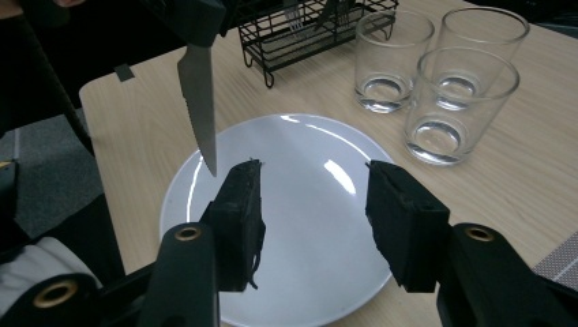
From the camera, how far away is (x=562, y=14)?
5.346 ft

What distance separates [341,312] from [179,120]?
0.914 feet

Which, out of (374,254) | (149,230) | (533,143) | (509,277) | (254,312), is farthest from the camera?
(533,143)

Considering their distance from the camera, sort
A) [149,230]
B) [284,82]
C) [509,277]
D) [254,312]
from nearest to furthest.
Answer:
[509,277] < [254,312] < [149,230] < [284,82]

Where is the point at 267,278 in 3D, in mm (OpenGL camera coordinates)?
(-15, -86, -221)

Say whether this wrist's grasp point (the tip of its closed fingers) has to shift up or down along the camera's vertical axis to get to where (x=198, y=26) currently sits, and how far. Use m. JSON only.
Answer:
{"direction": "up", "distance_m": 0.064}

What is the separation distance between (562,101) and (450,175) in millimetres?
177

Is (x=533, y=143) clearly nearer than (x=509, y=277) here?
No

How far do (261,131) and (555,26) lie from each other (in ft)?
6.674

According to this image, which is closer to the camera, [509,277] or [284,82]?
[509,277]

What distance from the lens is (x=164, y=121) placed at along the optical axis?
0.357 m

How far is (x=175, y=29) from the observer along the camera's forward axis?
12.5 centimetres

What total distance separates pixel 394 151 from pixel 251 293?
189 millimetres

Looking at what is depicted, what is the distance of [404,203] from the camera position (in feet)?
0.238

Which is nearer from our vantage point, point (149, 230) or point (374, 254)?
point (374, 254)

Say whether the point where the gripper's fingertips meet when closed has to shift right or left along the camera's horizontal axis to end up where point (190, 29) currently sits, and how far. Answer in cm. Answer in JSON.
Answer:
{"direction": "left", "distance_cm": 4.9}

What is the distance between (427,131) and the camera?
257 millimetres

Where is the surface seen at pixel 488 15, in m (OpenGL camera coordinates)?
(0.205, 0.152, -0.299)

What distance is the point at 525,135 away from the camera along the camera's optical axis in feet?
0.969

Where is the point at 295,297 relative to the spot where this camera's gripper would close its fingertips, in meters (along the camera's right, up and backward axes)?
(-0.004, -0.085, -0.093)

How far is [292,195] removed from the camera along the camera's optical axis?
0.267m

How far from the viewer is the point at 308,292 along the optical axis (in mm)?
209

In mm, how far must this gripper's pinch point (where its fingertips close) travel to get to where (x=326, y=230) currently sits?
141

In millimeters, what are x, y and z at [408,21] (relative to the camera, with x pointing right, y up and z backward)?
(126, 150, -308)

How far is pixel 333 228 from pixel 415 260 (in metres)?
0.177

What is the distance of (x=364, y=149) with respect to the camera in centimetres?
27.6

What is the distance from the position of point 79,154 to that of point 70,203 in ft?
0.861
